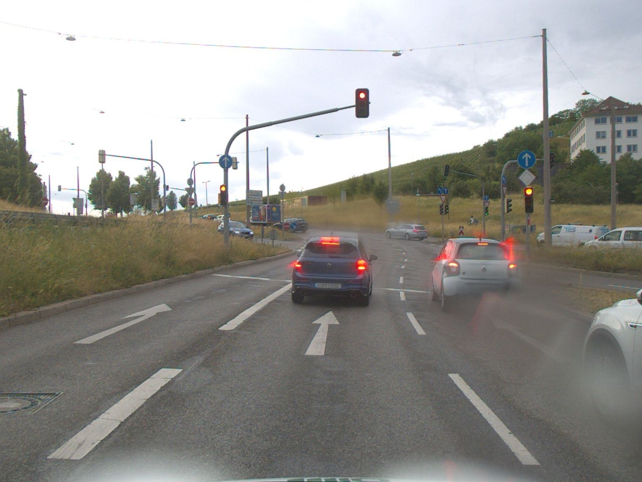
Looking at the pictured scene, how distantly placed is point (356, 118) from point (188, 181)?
30.7 metres

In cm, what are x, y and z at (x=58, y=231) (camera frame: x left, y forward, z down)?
(692, 1693, -25)

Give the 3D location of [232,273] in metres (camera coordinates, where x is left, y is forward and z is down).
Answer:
(3.10, 22.73, 1.10)

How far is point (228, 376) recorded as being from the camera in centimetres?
707

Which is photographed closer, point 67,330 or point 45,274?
point 67,330

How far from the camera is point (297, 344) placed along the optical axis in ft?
30.2

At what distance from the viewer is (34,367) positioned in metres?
7.24

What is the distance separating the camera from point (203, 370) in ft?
24.1

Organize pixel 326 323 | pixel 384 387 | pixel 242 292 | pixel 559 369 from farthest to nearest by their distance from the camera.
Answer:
pixel 242 292 > pixel 326 323 > pixel 559 369 > pixel 384 387

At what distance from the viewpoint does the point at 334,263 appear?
14048 mm

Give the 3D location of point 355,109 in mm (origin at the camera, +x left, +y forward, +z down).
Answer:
(-1328, 24797, -4777)

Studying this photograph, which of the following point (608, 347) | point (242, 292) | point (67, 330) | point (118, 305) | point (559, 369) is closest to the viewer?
point (608, 347)

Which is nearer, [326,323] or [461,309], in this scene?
[326,323]

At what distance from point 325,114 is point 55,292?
50.6ft

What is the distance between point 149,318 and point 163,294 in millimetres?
4338

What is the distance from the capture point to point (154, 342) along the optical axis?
929 cm

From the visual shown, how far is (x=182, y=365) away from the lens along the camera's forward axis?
752 cm

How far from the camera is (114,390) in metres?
6.27

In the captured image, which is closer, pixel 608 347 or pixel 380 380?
pixel 608 347

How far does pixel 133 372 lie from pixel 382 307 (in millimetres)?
7855

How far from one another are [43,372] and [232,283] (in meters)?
12.0

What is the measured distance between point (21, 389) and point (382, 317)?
720 cm

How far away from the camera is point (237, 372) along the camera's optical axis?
7302mm
